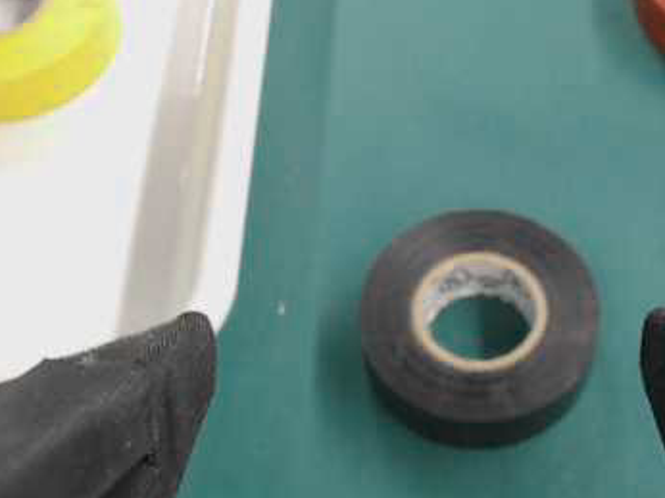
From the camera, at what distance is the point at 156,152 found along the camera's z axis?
1.282 ft

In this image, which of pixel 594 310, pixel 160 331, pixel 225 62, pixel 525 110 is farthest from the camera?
pixel 525 110

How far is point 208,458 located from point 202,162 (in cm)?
8.4

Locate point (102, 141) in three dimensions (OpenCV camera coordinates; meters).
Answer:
(-0.073, -0.034, 0.395)

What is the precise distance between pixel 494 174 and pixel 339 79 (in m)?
0.06

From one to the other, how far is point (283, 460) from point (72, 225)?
0.10 meters

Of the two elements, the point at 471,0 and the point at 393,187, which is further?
the point at 471,0

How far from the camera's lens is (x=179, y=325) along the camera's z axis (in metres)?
0.15

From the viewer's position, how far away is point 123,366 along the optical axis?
0.14m

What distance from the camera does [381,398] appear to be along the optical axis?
1.106 feet

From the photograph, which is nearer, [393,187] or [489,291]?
[489,291]

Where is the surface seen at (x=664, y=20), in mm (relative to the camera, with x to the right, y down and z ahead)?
(106, -73, 389)

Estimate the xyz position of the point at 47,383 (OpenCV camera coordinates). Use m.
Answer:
(-0.029, 0.014, 0.128)

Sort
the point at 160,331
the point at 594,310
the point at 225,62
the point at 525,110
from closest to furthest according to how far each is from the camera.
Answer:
the point at 160,331 → the point at 594,310 → the point at 225,62 → the point at 525,110

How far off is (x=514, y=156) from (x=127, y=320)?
129mm

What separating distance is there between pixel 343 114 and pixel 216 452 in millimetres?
120

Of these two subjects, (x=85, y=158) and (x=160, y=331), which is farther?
(x=85, y=158)

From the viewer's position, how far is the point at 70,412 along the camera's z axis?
0.390 feet

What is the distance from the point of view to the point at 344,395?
1.126ft

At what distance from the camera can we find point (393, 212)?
0.37 meters

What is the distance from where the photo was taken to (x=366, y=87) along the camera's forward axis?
0.40 m

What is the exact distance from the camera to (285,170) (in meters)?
0.39

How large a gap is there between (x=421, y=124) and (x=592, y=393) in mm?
106
